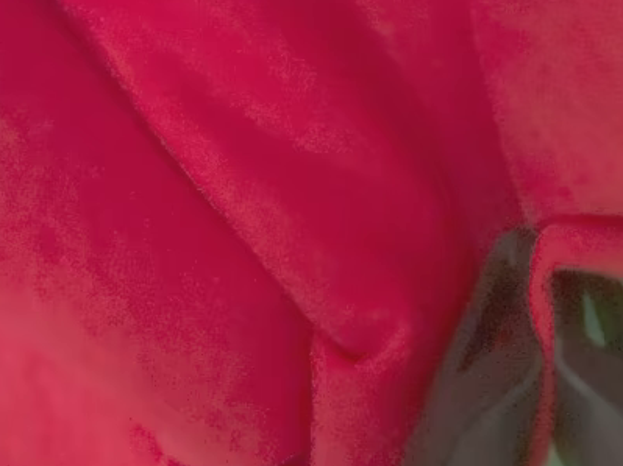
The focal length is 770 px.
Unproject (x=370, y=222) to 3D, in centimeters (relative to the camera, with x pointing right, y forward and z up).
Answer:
(0.7, 9.6, 0.1)

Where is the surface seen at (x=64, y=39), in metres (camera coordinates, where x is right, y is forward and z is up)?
(-0.031, 0.108, 0.025)

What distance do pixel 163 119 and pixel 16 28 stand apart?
0.94 inches

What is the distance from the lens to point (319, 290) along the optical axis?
0.098 metres

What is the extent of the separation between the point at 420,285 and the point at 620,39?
0.124 ft

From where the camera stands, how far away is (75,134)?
0.107 meters

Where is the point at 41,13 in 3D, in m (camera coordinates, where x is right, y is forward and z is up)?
(-0.034, 0.109, 0.029)

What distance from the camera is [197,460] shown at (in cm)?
10.8

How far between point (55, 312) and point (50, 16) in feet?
0.124

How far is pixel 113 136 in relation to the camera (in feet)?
0.350

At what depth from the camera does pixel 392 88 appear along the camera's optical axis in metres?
0.095

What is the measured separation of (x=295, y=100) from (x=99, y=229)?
29 millimetres

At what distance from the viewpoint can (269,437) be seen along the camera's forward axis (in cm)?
10.5

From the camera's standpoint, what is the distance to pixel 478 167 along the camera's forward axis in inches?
3.69

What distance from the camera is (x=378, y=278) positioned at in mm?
96

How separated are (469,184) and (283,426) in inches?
1.49

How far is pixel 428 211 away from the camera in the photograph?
9.5cm
